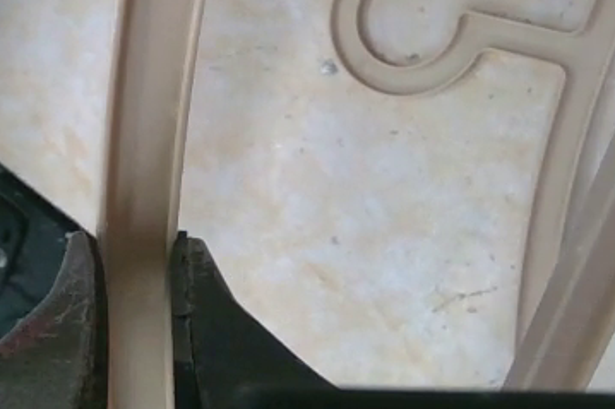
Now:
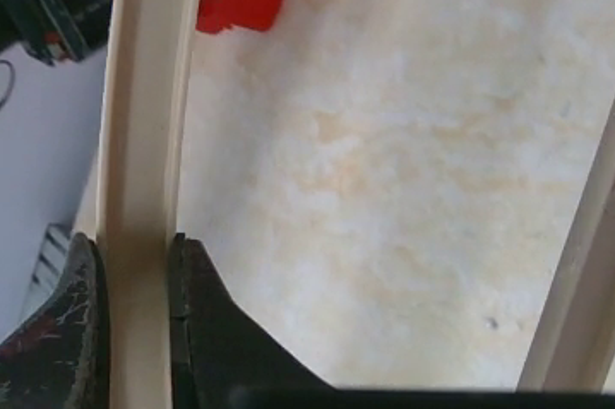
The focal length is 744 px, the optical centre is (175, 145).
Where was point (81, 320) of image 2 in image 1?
on the gripper
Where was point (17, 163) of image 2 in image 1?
out of view
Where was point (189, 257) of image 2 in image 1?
on the gripper
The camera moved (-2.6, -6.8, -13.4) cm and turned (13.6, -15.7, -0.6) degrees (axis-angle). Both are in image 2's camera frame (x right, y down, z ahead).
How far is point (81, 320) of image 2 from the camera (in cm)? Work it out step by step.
Same point in image 1: it moves with the camera, so can't triangulate
Depth by eye ≈ 9.8 cm
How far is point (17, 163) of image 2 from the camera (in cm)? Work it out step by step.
Same point in image 1: out of view, so can't triangulate
Depth by eye ≈ 90.2 cm
